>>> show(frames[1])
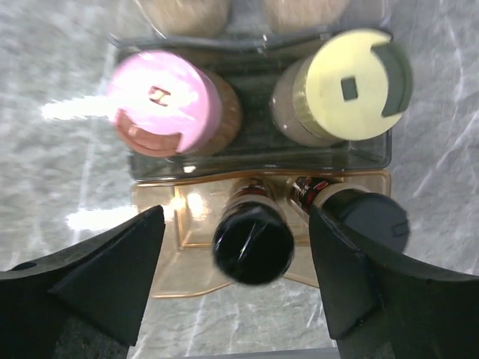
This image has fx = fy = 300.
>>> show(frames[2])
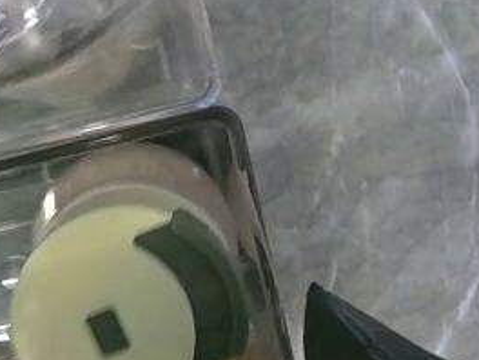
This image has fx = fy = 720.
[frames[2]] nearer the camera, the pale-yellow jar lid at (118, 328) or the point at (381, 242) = pale-yellow jar lid at (118, 328)
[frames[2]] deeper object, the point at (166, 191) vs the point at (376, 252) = point at (376, 252)
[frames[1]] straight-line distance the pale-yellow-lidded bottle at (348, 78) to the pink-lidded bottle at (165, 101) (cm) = 8
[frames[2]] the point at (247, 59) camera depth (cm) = 24
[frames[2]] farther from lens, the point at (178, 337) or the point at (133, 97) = point at (133, 97)
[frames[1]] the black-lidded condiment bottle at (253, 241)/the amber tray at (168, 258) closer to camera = black-lidded condiment bottle
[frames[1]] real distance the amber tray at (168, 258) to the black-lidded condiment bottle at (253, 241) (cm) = 15
